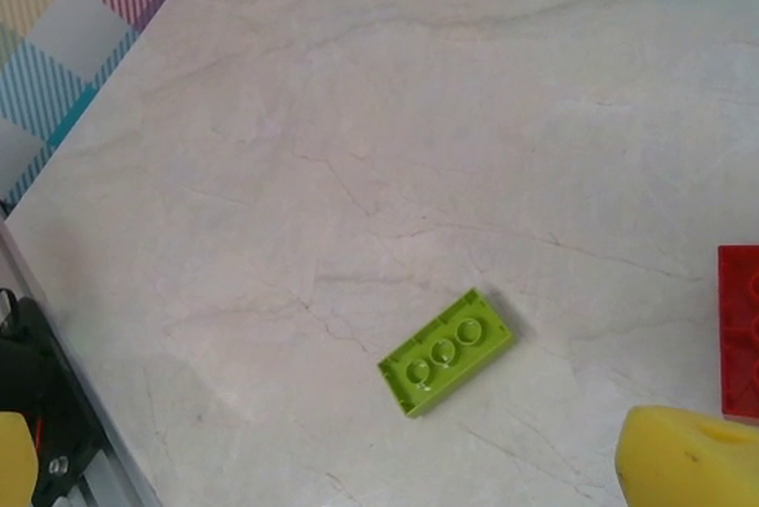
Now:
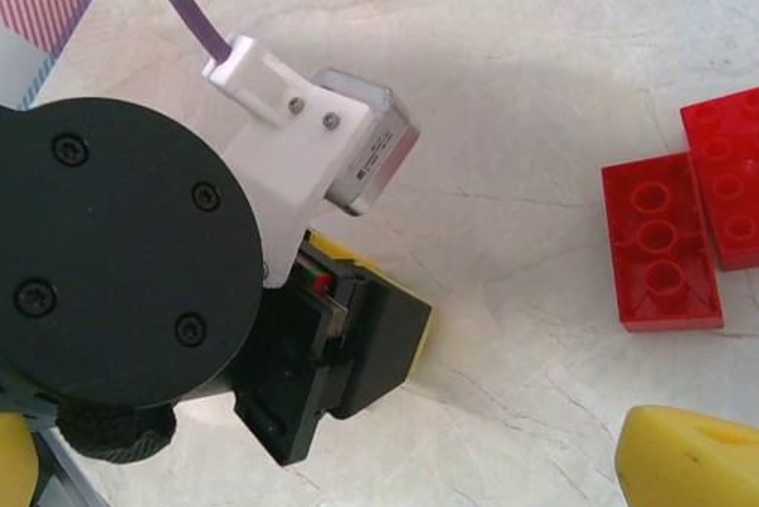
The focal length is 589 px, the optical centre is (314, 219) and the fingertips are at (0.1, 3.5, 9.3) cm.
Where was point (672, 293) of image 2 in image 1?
out of view
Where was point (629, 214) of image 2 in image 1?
[745, 300]
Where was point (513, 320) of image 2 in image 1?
[596, 384]
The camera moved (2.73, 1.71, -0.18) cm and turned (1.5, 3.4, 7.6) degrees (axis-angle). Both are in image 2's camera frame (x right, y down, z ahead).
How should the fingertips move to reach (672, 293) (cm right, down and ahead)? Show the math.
Match in image 1: out of view, so can't triangulate
Depth by eye ≈ 20.7 cm
Right of the camera ≈ 12.8 cm
Down from the camera ≈ 2.7 cm
Offset = (right, down, depth) - fingertips = (12.8, 2.7, 20.7) - (0.1, 3.5, 9.3) = (12.7, -0.8, 11.4) cm
Between the fingers? no
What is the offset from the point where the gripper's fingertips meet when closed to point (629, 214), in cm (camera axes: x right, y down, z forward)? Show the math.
Match in image 1: (745, 300)
Lens distortion: small
With the camera's turn undone = (745, 300) rotated by (-1.5, -3.4, -7.6) degrees = (702, 259)
Disparity in x = 702 - 629 = 73 px
Pixels from centre = 702 - 314 = 388 px
Depth = (focal length * move right - pixels from centre * move ahead) / disparity = (589 * 2.73 - 388 * (-0.18)) / 73 = (1607.97 - (-69.84)) / 73 = 1677.81 / 73 = 23.0 cm
Right of the camera = (x - centre x) * depth / focal length = (629 - 314) * 23.0 / 589 = 12.3 cm
Down from the camera = (y - centre y) * depth / focal length = (214 - 219) * 23.0 / 589 = -0.2 cm
Offset = (right, down, depth) - fingertips = (12.3, -0.2, 23.0) - (0.1, 3.5, 9.3) = (12.2, -3.7, 13.7) cm
Between the fingers? no
